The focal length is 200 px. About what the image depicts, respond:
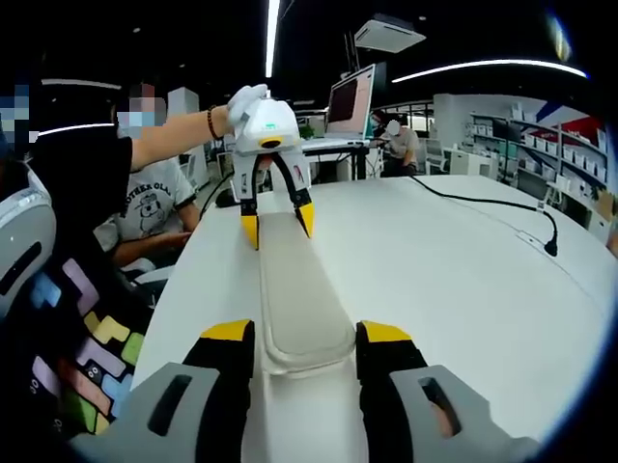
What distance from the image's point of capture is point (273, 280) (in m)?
0.15

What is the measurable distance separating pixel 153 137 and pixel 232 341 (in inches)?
15.02

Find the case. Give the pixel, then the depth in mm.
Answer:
(300, 301), 130 mm

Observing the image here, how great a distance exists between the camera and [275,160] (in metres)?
0.27

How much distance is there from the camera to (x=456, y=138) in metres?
3.56

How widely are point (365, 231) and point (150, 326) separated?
0.986ft

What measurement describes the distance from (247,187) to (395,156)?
7.423 feet

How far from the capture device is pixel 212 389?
0.05m

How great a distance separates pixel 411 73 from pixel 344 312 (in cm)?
520.0

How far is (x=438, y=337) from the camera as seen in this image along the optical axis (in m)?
0.12

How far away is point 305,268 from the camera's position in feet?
0.55

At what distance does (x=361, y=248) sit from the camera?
252 mm

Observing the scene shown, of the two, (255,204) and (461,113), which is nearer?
(255,204)

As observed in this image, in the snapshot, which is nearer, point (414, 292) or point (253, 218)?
point (414, 292)

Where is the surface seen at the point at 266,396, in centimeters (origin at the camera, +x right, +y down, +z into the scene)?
(-2.6, 10.6, 9.7)

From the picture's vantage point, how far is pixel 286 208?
0.41m

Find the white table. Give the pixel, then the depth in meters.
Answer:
[454, 280], 0.174 meters

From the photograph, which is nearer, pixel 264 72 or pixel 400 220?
pixel 400 220

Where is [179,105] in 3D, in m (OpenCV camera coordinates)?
(-2.432, -2.398, 2.753)
